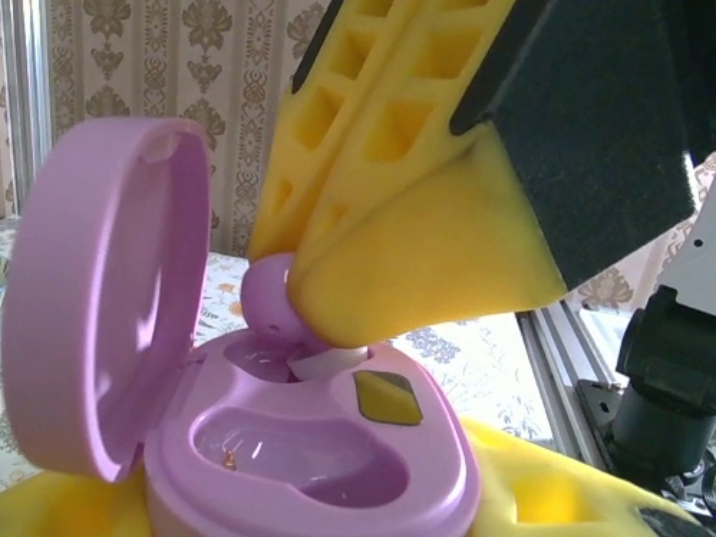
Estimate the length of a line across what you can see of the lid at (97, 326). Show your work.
True size ≈ 3.7 cm
Edges: (73, 472), (133, 118)
Apparent size = sqrt((133 - 73)^2 + (472 - 118)^2) = 359 px
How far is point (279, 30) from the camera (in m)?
0.701
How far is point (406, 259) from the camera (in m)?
0.078
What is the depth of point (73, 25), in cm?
75.4
